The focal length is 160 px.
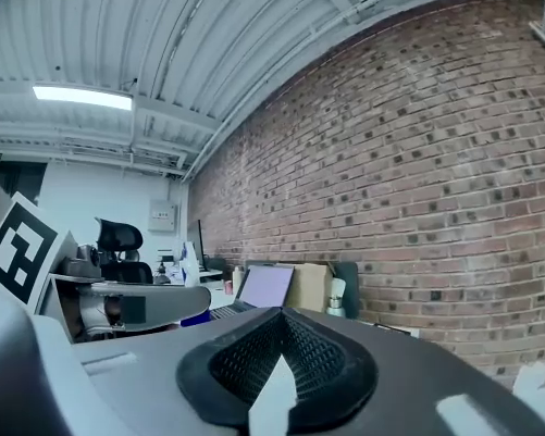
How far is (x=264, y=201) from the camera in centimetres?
123.4

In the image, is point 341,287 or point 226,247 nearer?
point 341,287

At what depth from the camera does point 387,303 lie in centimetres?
55.3

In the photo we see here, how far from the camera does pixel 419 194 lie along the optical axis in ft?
1.687

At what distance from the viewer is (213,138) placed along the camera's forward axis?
183.1 cm

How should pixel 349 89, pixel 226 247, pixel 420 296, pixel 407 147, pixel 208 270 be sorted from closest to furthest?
pixel 420 296, pixel 407 147, pixel 349 89, pixel 208 270, pixel 226 247

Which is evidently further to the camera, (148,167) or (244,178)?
(148,167)

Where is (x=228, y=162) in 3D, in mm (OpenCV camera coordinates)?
(-492, -623, 1780)

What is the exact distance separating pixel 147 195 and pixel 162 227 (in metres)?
0.671

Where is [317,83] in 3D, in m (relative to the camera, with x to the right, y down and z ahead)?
(0.301, -0.960, 0.951)

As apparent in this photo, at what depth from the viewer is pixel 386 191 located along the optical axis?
617 millimetres

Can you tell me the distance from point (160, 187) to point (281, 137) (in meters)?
2.637

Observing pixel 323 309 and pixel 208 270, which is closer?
pixel 323 309

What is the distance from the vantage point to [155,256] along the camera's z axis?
2.456 meters

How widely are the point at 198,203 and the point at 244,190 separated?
131.0 centimetres

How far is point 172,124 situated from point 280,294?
98.55 inches

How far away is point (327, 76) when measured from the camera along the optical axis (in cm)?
88.7

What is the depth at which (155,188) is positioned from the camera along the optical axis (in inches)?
105.02

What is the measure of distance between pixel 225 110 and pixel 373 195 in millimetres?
2033

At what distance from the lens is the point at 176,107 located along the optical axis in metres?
1.627

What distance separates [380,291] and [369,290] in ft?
0.161

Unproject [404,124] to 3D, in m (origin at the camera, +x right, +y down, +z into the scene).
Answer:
(0.589, -0.432, 0.558)

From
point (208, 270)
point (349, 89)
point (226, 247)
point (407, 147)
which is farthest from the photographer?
point (226, 247)
